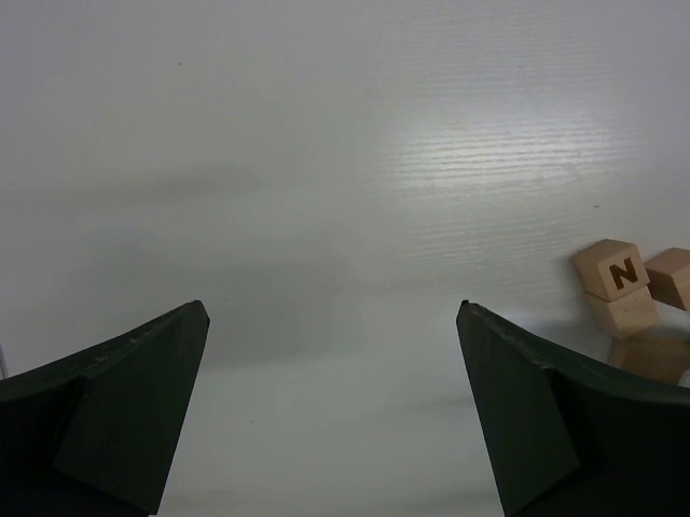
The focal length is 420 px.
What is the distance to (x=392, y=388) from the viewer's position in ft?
1.03

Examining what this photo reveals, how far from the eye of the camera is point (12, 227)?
11.17 inches

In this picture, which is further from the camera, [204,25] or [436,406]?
[436,406]

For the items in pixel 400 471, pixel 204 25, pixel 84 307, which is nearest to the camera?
pixel 204 25

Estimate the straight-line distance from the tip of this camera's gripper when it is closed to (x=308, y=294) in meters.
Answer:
0.15

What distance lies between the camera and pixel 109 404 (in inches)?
3.49

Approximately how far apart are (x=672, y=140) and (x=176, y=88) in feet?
1.11

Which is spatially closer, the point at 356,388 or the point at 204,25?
the point at 204,25

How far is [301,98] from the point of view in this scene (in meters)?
0.28

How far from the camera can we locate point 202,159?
0.28m

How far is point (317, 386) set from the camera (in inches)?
12.31

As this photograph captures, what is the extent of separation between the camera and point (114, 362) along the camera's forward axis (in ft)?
0.30

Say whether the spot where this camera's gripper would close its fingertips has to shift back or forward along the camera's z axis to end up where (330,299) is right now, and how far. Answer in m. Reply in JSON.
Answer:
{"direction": "forward", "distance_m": 0.152}

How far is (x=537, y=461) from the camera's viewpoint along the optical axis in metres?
0.09

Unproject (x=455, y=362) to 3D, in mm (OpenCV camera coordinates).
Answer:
(79, 77, 314)

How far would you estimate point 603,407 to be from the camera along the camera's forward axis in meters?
0.07

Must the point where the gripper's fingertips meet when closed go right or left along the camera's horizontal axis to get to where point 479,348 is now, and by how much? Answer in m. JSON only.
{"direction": "right", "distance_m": 0.046}

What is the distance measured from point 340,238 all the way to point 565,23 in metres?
0.20

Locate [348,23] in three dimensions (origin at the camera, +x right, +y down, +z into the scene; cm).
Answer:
(0.0, -15.2, 26.9)

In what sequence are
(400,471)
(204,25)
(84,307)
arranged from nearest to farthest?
(204,25) < (84,307) < (400,471)

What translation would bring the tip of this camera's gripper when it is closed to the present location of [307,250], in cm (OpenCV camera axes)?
(-2.2, -2.5, 14.5)

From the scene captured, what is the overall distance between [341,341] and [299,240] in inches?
3.14

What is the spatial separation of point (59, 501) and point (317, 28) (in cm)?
27.5

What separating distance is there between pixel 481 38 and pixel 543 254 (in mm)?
154

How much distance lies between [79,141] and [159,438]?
243 mm

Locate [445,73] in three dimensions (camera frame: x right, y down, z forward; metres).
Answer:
(0.064, -0.122, 0.277)

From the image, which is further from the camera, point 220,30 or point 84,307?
point 84,307
